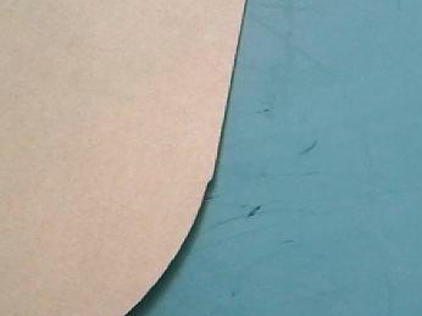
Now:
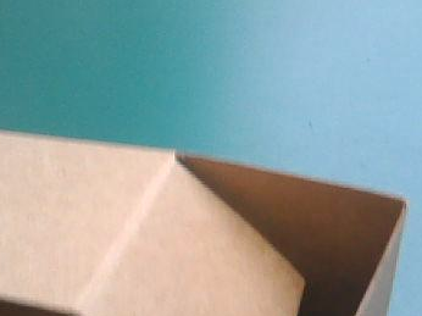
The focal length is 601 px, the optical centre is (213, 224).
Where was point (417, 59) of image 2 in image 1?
out of view
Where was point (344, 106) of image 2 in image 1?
out of view
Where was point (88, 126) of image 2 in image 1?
out of view
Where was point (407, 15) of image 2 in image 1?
out of view
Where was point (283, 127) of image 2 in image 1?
out of view
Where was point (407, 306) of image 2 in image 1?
out of view
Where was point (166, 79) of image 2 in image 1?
out of view
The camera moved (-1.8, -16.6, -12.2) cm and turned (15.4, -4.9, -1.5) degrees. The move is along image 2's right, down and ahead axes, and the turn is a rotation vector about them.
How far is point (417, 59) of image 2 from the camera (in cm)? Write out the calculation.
Match in image 1: out of view, so can't triangulate
Depth by eye ≈ 53.5 cm
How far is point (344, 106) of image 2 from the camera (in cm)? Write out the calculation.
Match in image 1: out of view, so can't triangulate
Depth by eye ≈ 52.0 cm
